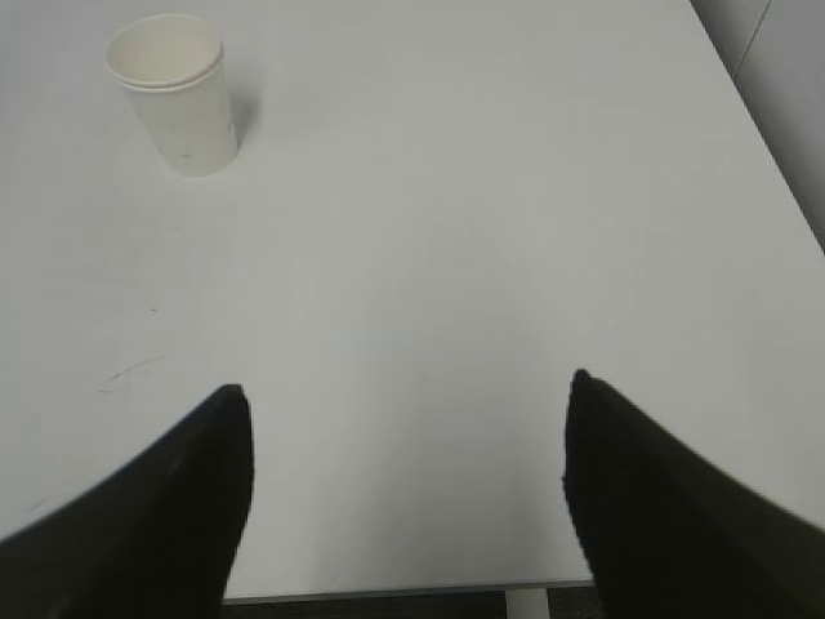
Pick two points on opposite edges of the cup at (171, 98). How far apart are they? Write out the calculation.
Real size ≈ 6.2 cm
Opposite edges: (139, 118), (223, 68)
Size in the image = √((223 − 139)² + (118 − 68)²) = 98 px
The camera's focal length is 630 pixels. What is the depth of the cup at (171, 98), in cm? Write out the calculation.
Depth = focal length × real size / size in the image = 630 × 6.2 / 98 = 39.9 cm
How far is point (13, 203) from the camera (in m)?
0.437
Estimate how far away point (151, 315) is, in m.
0.387
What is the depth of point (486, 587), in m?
0.305
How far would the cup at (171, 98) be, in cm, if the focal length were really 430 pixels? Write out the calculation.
Depth = focal length × real size / size in the image = 430 × 6.2 / 98 = 27.2 cm
